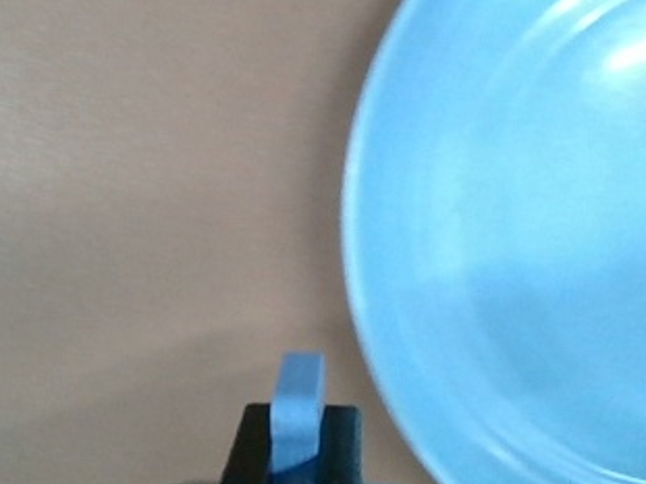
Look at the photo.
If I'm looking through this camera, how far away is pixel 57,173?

21.4 cm

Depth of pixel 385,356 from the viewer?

19.2 cm

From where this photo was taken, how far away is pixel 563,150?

20.3 cm

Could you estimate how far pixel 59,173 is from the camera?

21.4 cm

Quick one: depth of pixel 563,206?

20.5 cm

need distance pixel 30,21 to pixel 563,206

14.6 cm

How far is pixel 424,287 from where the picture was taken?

20.2 cm

